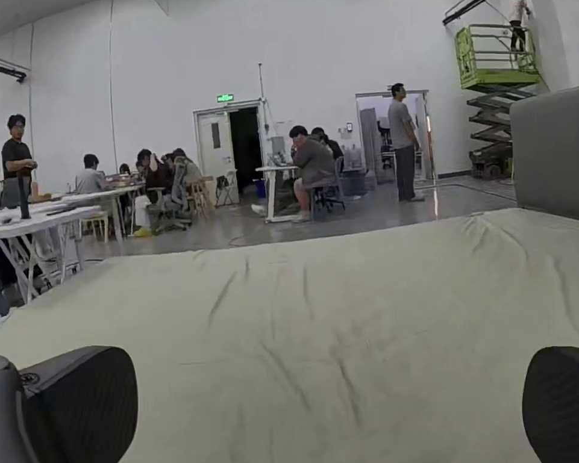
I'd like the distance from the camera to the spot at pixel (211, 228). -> 4.80 m
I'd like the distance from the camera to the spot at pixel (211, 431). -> 0.43 m
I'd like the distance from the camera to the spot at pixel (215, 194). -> 7.06 m
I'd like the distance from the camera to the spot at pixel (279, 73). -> 6.73 m
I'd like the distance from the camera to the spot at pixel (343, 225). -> 4.09 m
